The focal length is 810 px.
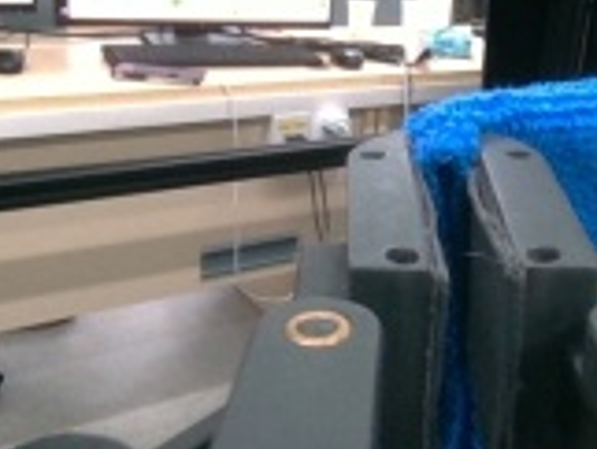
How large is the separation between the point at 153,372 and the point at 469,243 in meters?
1.893

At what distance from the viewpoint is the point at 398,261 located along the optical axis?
0.082 metres

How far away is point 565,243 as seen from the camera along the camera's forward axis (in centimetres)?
7.9

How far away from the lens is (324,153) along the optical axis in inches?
48.28

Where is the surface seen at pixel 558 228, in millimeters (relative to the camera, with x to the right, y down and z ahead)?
(27, 0, 82)

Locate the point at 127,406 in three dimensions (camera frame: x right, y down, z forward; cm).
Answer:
(-36.3, 38.7, 180.4)

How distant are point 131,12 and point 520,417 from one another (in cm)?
171.7

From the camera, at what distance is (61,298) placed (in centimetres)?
147.9

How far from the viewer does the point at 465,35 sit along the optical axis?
191.0 centimetres

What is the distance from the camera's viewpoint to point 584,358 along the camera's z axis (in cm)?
7.3

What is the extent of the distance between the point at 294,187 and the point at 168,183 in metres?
0.536

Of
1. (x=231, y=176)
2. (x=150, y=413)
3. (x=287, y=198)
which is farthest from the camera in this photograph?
(x=150, y=413)

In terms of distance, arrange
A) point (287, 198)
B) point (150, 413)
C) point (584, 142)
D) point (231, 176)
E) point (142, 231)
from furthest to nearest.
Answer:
point (150, 413)
point (287, 198)
point (142, 231)
point (231, 176)
point (584, 142)

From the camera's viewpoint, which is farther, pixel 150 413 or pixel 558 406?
pixel 150 413

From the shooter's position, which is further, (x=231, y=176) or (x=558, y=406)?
(x=231, y=176)

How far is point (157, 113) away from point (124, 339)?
2.756ft

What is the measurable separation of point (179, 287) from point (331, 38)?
71.7 centimetres

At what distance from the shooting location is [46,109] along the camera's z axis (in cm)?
130.1

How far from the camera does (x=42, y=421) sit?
1.744 m

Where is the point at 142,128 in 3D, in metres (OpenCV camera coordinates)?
(-0.263, -0.167, 1.388)

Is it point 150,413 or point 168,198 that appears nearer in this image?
point 168,198

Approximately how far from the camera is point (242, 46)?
5.665 feet

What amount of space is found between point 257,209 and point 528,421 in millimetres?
1522
